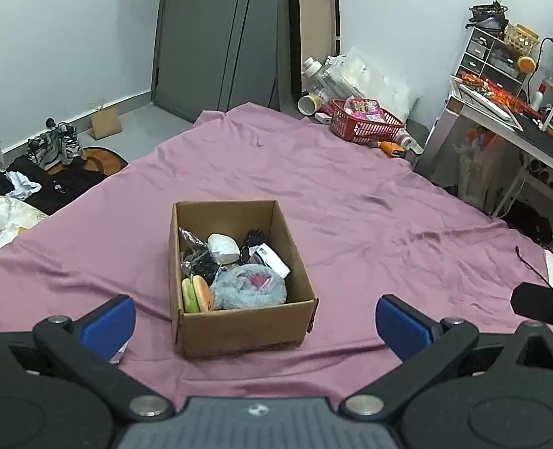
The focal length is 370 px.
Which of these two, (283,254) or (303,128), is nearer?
(283,254)

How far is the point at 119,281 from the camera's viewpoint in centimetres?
48.0

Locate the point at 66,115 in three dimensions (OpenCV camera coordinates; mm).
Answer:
(-929, -480, 1388)

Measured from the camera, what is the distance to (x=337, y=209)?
70.0 centimetres

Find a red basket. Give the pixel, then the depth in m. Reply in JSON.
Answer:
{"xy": [364, 126], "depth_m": 0.934}

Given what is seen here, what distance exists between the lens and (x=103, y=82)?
4.883 feet

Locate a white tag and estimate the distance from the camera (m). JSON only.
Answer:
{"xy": [273, 261], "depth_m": 0.467}

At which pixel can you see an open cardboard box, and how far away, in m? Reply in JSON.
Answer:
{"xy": [241, 325], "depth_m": 0.391}

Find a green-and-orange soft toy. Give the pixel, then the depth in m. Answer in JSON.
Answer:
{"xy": [191, 296], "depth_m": 0.389}

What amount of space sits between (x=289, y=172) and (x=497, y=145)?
29.20 inches

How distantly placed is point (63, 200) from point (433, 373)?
112.4cm

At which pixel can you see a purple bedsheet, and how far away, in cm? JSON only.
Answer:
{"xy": [360, 222], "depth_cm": 68.4}

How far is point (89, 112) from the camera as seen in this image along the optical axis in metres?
1.488

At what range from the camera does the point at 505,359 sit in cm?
7.0

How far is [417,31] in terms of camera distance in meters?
1.089

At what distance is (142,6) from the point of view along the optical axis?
56.10 inches

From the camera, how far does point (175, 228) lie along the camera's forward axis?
459mm

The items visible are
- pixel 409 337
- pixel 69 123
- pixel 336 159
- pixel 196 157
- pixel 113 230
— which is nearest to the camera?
pixel 409 337

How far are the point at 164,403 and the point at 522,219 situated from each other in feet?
4.566

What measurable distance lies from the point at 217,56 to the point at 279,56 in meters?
0.676

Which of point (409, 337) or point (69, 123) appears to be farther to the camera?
point (69, 123)

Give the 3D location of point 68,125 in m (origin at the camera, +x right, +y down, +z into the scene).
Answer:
(-0.852, -0.404, 1.298)
